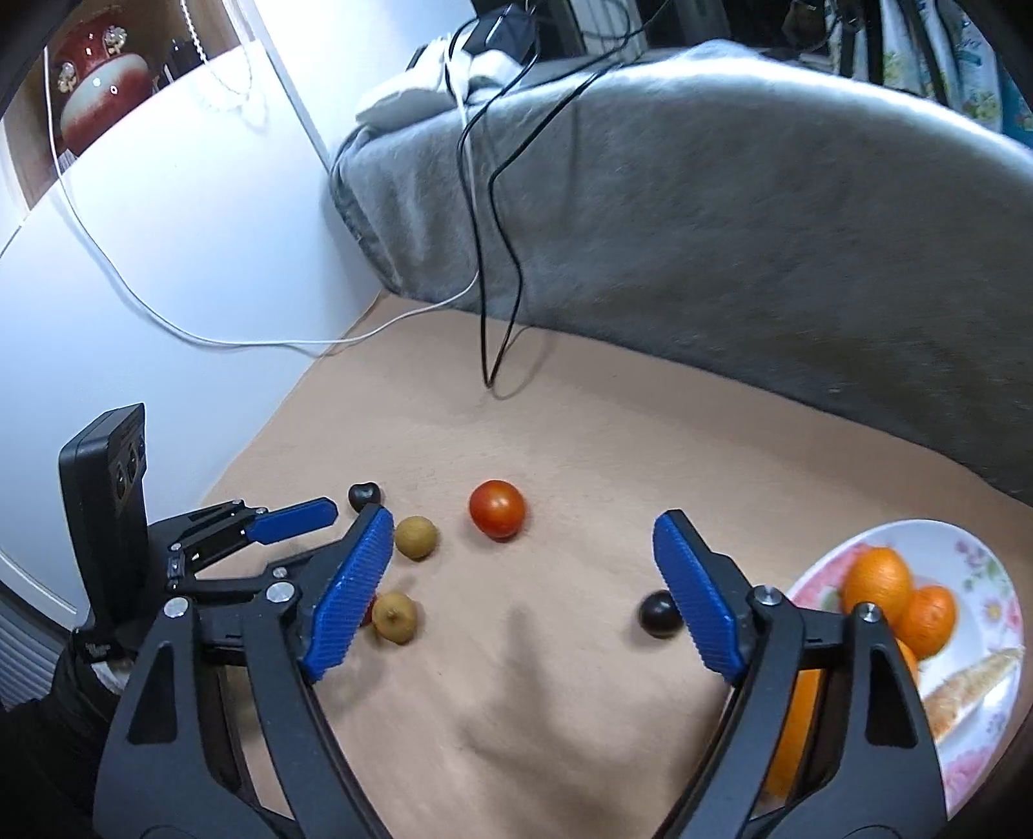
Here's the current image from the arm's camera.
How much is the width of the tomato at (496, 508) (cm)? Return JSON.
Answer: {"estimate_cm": 3.4}
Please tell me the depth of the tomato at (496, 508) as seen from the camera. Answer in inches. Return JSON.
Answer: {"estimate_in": 8.1}
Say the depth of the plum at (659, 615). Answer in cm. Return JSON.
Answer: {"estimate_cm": 14.9}
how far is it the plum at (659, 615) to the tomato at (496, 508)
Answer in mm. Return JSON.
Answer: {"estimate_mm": 101}
